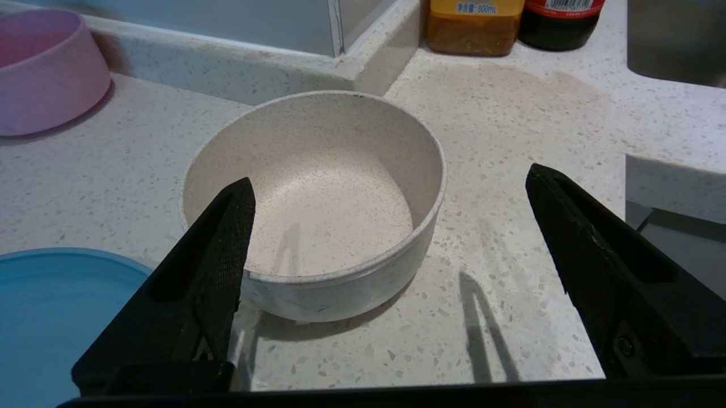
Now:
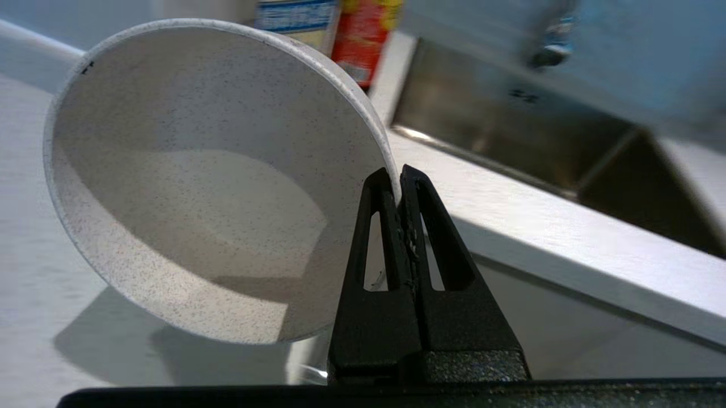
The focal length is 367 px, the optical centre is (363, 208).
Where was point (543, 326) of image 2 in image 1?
out of view
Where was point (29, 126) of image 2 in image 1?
[199, 128]
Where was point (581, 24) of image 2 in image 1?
out of view
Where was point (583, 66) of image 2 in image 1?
out of view
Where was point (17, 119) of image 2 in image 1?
[188, 123]
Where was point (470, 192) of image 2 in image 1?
out of view
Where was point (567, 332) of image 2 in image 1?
out of view
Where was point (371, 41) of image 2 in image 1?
out of view
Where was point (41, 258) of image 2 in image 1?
hidden
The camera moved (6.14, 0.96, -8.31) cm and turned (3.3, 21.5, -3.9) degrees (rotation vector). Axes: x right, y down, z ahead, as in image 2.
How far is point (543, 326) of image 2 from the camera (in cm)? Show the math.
Match in image 1: out of view, so can't triangulate
Depth by eye ≈ 45.4 cm
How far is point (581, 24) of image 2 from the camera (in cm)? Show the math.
Match in image 1: out of view, so can't triangulate
Depth by eye ≈ 66.5 cm
